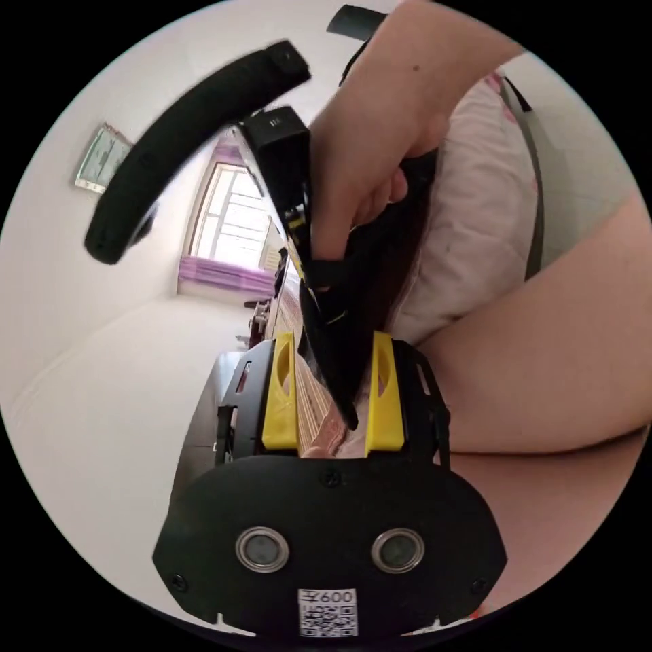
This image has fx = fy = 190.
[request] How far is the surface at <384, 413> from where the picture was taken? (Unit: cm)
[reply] Maybe 7.3 cm.
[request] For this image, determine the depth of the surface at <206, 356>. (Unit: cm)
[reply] Roughly 254.9 cm from the viewpoint.
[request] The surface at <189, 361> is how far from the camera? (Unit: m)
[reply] Close to 2.313 m.
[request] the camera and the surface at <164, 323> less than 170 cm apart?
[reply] no
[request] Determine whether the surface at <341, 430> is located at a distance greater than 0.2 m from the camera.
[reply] yes
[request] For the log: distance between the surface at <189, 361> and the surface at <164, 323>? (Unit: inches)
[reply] ~55.7 in
